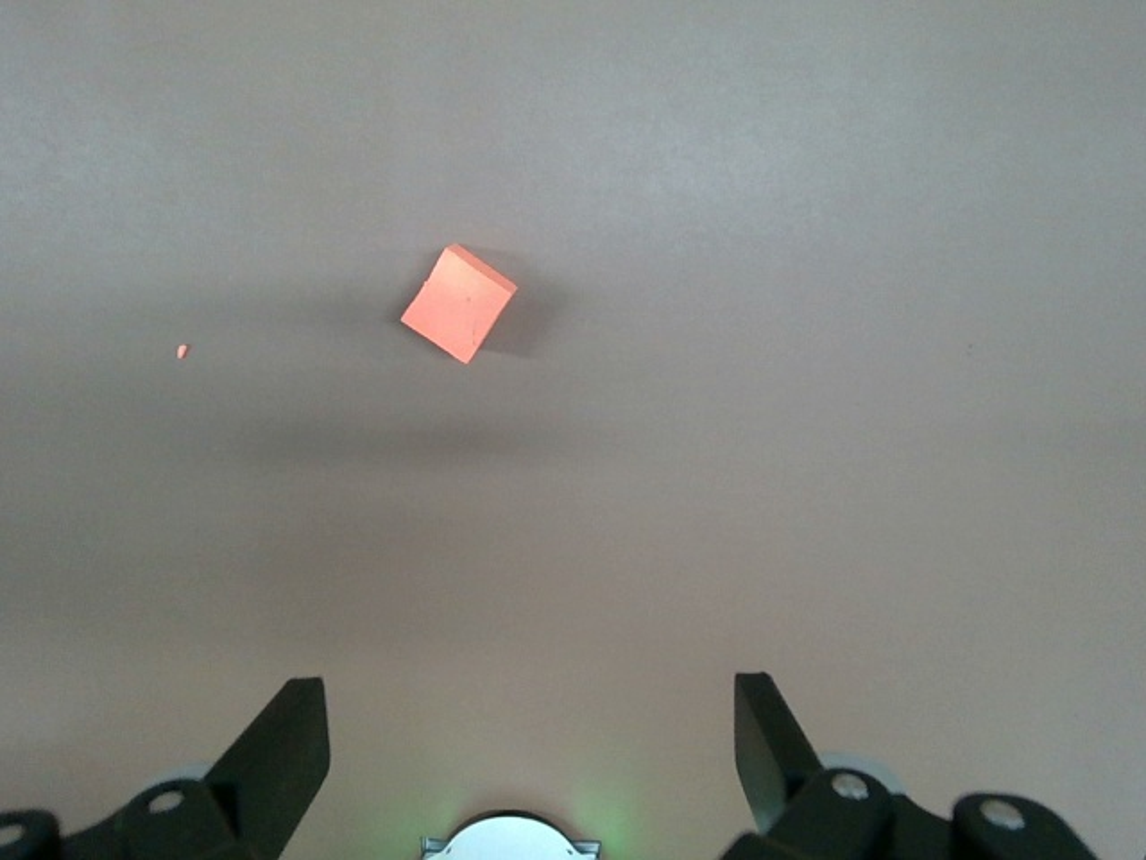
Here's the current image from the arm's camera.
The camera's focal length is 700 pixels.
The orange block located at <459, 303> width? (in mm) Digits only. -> 58
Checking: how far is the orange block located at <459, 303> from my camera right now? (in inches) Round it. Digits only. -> 20
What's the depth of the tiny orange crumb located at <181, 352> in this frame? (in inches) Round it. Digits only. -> 23
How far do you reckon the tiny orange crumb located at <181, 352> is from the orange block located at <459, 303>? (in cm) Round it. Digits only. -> 26
